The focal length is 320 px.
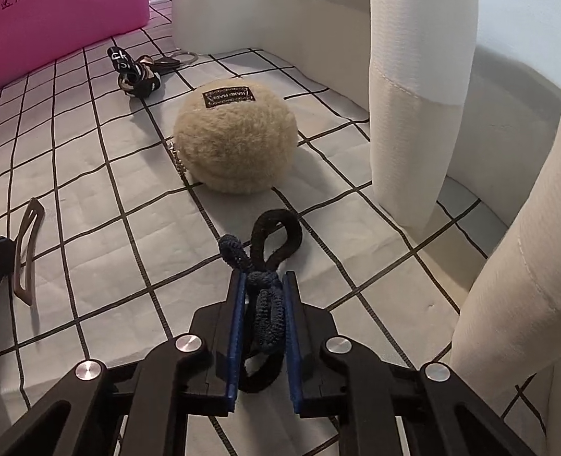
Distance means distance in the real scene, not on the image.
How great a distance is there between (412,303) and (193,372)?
0.344 feet

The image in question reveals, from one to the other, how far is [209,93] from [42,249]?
0.414 feet

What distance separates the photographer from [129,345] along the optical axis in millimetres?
118

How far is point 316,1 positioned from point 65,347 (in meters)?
0.28

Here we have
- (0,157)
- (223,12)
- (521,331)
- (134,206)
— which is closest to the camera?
(521,331)

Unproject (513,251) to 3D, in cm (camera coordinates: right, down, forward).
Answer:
(7.9, 0.9, 8.7)

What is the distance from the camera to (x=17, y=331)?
0.369 feet

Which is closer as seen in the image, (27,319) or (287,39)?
(27,319)

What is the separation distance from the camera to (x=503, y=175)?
0.513 ft

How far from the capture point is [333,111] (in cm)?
21.7

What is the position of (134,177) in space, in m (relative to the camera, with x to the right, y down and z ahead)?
(-0.086, -0.029, 0.173)

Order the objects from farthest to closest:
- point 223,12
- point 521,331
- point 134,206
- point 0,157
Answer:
point 223,12, point 0,157, point 134,206, point 521,331

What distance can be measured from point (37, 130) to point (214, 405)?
0.26 meters

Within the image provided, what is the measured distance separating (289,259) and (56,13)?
36.9 centimetres

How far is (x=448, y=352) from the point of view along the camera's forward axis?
4.82 inches

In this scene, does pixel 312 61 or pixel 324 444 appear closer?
pixel 324 444

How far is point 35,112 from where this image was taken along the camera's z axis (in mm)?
218

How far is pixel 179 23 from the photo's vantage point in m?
0.26

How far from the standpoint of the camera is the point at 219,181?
0.493 feet

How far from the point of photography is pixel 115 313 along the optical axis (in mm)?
126

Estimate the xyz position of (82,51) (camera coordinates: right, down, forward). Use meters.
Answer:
(-0.237, -0.210, 0.288)

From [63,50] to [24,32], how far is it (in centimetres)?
6.1

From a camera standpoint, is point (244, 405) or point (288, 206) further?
point (288, 206)
